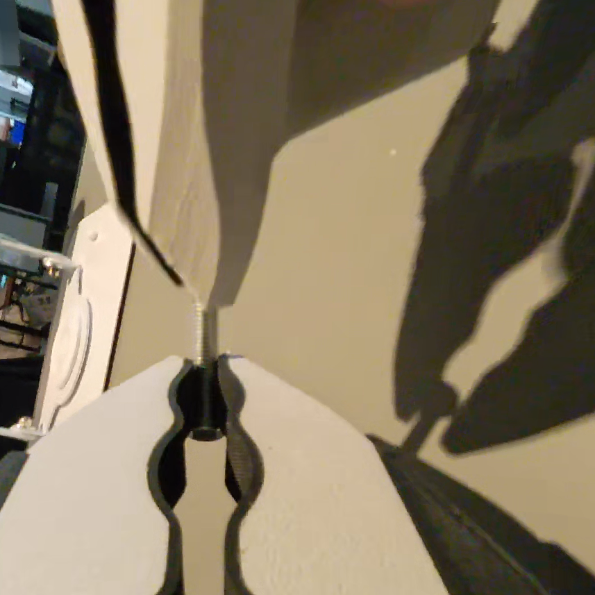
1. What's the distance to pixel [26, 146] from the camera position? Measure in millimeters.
Its depth is about 2289 mm.
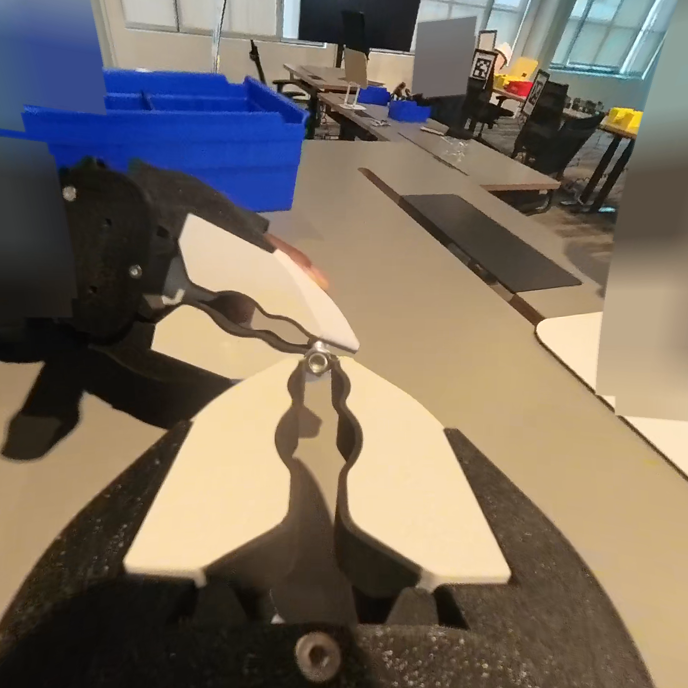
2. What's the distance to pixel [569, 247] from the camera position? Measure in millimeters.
Its depth is about 519 mm.
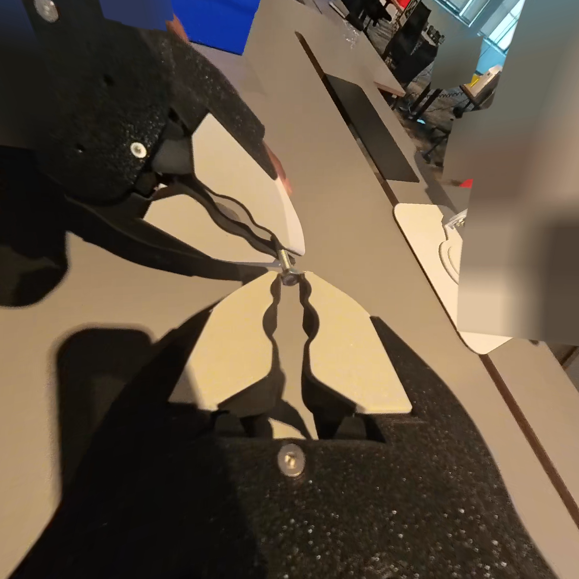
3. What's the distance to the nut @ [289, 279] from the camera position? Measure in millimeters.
Its depth is about 139 mm.
